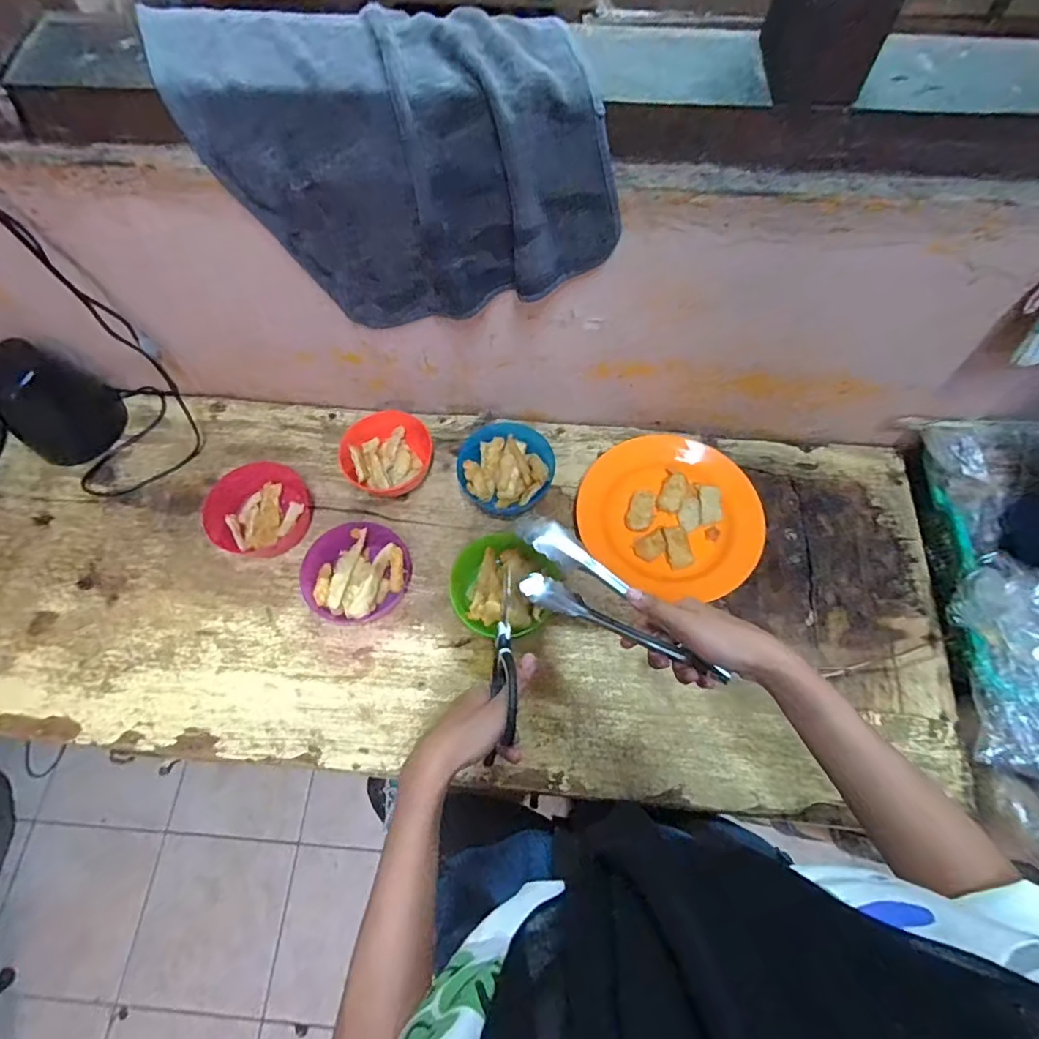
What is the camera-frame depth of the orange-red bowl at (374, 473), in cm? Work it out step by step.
Opposite edges: (337, 454), (433, 454)
Physical span across the view ~ 11.9 cm
Span in the image = 433 - 337 = 96 px
Focal length ~ 540 px
Distance = focal length * physical span / span in the image = 540 * 11.9 / 96 = 66.9 cm
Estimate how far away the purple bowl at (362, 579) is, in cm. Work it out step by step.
Opposite edges: (299, 573), (411, 573)
Physical span across the view ~ 12.7 cm
Span in the image = 411 - 299 = 112 px
Distance = focal length * physical span / span in the image = 540 * 12.7 / 112 = 61.2 cm
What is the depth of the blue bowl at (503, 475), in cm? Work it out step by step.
Opposite edges: (456, 468), (556, 468)
Physical span across the view ~ 12.3 cm
Span in the image = 556 - 456 = 100 px
Distance = focal length * physical span / span in the image = 540 * 12.3 / 100 = 66.4 cm
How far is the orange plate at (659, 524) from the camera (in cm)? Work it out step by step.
Opposite edges: (573, 518), (766, 518)
Physical span across the view ~ 22.9 cm
Span in the image = 766 - 573 = 193 px
Distance = focal length * physical span / span in the image = 540 * 22.9 / 193 = 64.1 cm
